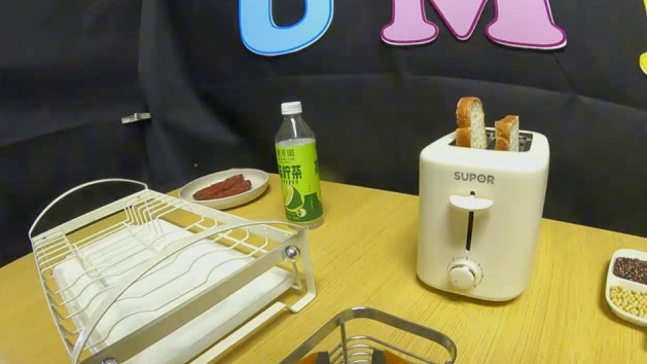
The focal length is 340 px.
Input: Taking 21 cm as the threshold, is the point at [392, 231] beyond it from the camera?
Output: Yes.
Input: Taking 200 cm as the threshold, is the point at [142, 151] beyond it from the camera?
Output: No.
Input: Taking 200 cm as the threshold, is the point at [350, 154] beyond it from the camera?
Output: No.
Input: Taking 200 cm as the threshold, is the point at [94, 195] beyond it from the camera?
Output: No.
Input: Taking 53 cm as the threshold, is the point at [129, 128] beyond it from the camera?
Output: Yes.
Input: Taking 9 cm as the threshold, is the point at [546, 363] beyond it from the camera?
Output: Yes.
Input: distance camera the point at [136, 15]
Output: Around 90.0 cm.
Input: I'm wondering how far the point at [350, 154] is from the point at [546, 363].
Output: Around 60.0 cm.
